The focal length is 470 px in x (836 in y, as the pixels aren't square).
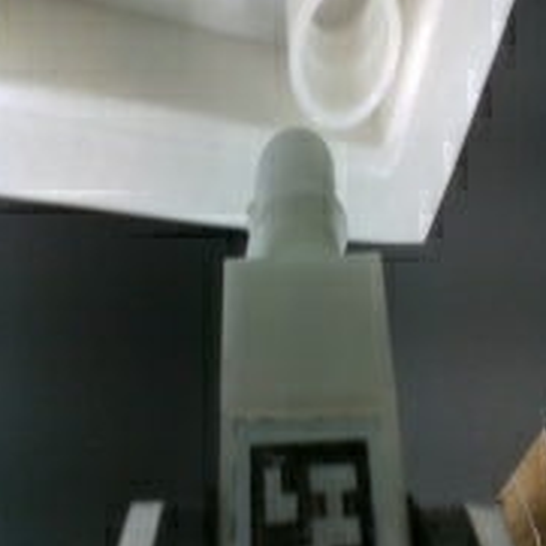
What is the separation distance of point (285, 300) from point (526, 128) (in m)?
0.150

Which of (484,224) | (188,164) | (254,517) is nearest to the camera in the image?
(254,517)

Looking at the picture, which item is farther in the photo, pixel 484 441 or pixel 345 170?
pixel 484 441

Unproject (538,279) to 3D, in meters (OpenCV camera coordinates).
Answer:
(0.128, 0.002, 0.229)

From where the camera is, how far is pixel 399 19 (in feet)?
0.425

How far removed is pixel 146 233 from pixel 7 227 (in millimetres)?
54

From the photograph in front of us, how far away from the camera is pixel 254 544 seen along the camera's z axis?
0.226ft

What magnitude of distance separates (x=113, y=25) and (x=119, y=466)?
0.172 m

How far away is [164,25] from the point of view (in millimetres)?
158

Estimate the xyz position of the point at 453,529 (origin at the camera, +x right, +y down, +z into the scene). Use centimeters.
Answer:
(3.0, 2.4, 7.7)

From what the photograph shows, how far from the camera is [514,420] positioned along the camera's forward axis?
0.286m

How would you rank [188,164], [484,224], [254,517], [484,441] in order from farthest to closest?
[484,441], [484,224], [188,164], [254,517]

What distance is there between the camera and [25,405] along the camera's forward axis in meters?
0.250

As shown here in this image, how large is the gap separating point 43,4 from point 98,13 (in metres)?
0.016

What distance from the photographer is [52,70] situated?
0.476ft

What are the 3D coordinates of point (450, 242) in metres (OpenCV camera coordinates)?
(0.080, -0.008, 0.215)

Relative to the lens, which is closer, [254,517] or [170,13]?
[254,517]

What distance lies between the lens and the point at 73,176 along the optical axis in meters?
0.150

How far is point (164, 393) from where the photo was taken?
0.252m

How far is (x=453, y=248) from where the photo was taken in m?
0.217

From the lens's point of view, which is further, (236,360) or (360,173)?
(360,173)

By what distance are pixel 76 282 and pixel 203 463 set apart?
0.356 feet

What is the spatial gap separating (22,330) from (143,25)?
0.378ft
